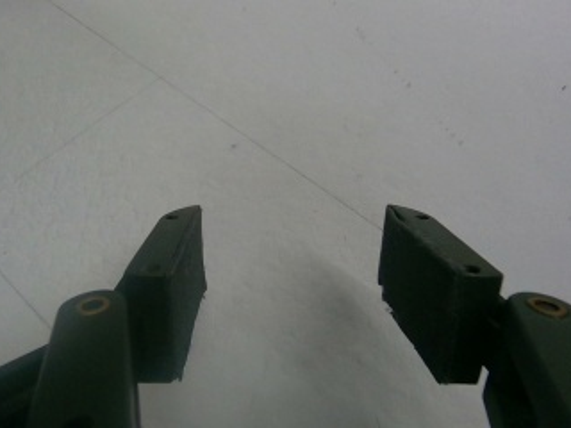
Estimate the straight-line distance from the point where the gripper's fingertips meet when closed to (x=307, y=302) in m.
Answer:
0.024

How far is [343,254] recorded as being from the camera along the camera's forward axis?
0.131 meters

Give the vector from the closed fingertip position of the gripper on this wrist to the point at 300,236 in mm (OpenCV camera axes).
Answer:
(4, 1, 20)

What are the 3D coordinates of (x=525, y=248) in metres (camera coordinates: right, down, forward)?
(0.083, 0.012, 0.140)

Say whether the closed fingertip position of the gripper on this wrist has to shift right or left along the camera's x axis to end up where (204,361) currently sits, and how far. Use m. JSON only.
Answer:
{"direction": "left", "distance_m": 0.024}

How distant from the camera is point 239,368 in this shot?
0.110m

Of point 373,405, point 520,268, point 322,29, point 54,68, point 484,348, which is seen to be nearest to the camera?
point 484,348

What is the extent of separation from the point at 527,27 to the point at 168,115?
18.5cm

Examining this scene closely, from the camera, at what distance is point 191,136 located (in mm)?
147

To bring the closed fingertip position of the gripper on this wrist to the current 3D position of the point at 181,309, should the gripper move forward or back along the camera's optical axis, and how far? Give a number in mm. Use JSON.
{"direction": "back", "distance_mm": 38}

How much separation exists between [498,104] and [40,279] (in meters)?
0.191

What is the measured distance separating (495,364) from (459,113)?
0.128 m

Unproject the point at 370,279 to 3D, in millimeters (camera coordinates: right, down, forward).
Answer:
(27, 21, 128)

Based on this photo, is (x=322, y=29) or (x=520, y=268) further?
(x=322, y=29)

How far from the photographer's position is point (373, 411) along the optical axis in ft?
0.356

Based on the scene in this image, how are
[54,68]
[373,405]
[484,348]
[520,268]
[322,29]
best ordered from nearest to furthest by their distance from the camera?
[484,348]
[373,405]
[520,268]
[54,68]
[322,29]

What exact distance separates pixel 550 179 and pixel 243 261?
124 millimetres

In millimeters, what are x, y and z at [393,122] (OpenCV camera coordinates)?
(44, -38, 162)

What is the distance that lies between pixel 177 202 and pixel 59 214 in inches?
1.55

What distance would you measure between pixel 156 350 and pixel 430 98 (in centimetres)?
15.3

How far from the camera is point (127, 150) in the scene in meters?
0.141

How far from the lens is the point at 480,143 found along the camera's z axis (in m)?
0.162

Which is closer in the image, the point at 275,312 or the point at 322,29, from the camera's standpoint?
the point at 275,312

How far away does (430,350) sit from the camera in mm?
78

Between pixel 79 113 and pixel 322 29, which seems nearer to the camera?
pixel 79 113

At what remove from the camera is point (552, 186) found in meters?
0.155

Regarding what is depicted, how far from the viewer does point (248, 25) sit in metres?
0.183
